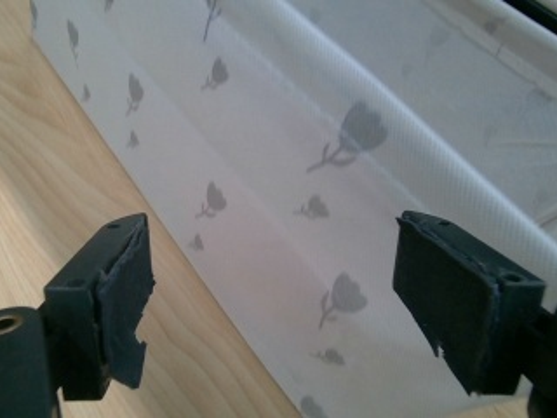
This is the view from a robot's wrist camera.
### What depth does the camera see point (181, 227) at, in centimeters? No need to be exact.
27 cm

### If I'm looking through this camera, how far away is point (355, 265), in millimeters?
170 mm

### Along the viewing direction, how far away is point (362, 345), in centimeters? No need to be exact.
19 cm

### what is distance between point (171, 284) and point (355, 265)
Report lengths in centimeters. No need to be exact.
15 cm

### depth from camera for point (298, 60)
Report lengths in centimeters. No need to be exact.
15 cm

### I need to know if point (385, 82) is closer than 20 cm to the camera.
no

